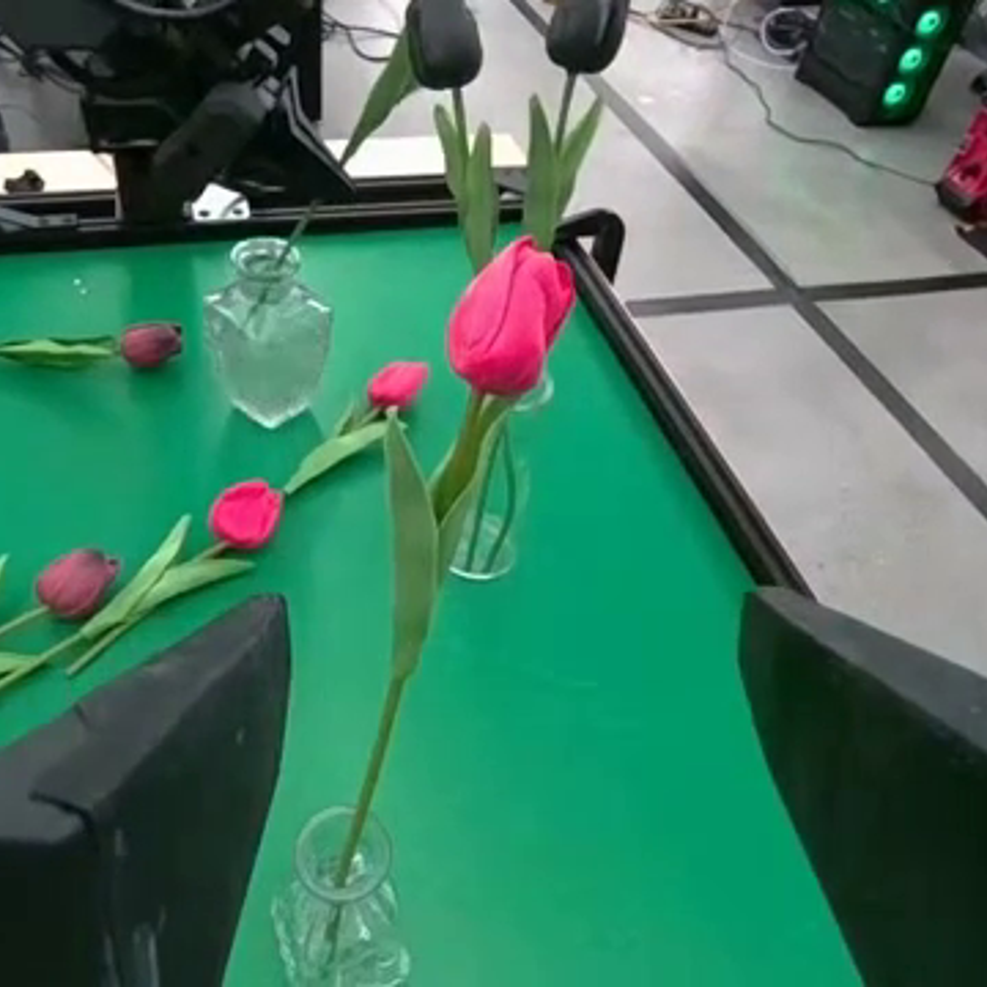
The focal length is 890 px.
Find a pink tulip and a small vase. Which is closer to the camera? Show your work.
Pink tulip: pixel (511, 313), depth ~ 25.1 cm
Small vase: pixel (267, 313), depth ~ 57.3 cm
Depths: 25.1 < 57.3
Answer: pink tulip
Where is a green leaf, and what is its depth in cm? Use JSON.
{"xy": [407, 492], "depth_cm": 28.0}
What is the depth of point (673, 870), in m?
0.447
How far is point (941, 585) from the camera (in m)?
1.698
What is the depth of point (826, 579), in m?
1.680
